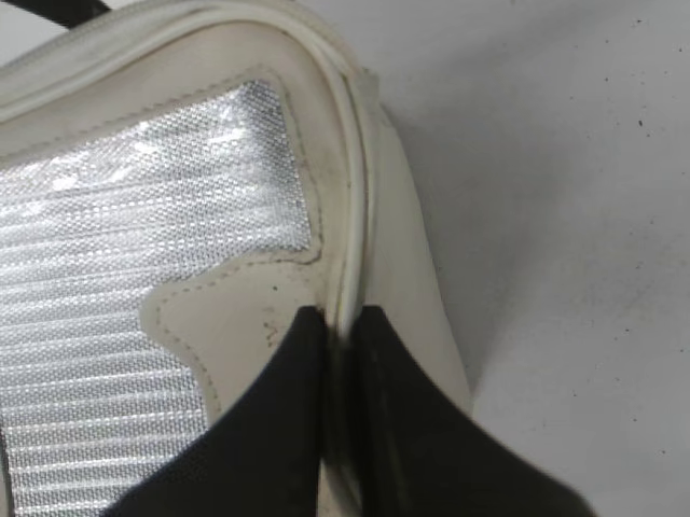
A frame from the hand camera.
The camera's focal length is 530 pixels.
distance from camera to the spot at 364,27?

9.5 inches

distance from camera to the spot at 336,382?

4.1 inches

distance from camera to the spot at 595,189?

9.0 inches

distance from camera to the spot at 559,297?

9.4 inches

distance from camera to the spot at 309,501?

2.7 inches

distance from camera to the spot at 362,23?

9.5 inches

